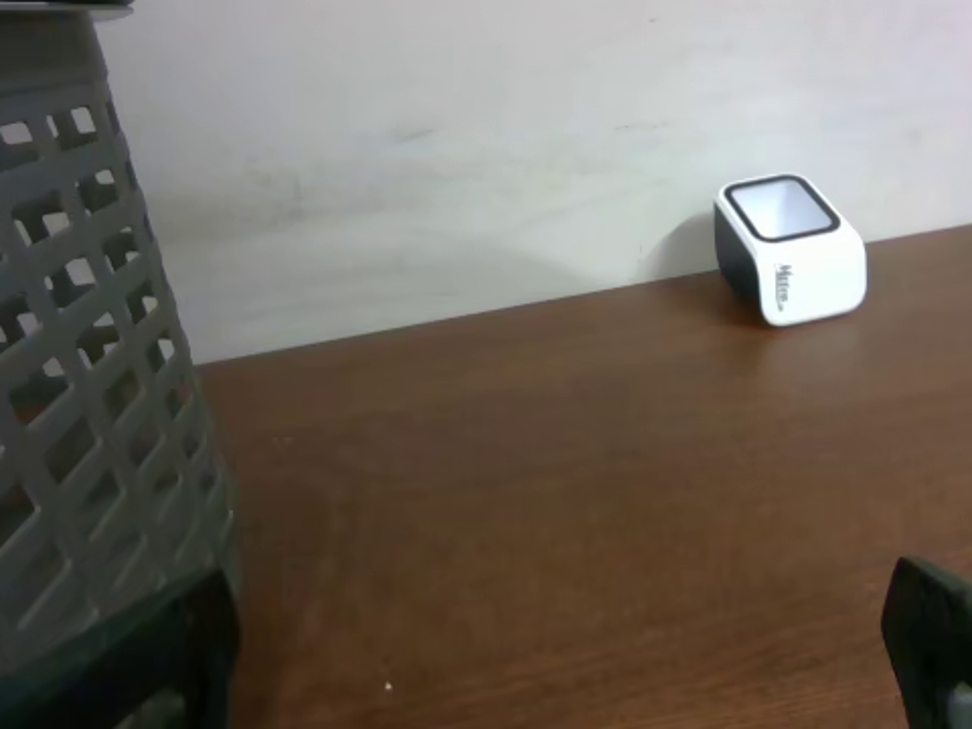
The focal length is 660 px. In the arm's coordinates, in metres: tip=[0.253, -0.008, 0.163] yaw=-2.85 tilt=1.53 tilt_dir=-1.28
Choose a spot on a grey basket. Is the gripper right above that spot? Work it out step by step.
Grey basket: pixel (73, 495)
Where the gripper would land: below the picture
Offset right in the picture ≈ -0.171 m
Offset up in the picture ≈ 0.104 m
Picture right, in the arm's axes = (cos(yaw), sin(yaw)) = (cos(-2.85), sin(-2.85)) = (-0.958, -0.287)
Picture up, in the arm's axes = (-sin(yaw), cos(yaw)) = (0.287, -0.958)
Move = offset right · picture right + offset up · picture up = -0.171 · (-0.958, -0.287) + 0.104 · (0.287, -0.958) = (0.194, -0.051) m
New position = tip + move = (0.253, -0.008) + (0.194, -0.051) = (0.447, -0.059) m
Distance to move = √(0.194² + (-0.051)²) = 0.201 m
Lined up (within 0.02 m)? 0.201 ≥ 0.02, so no
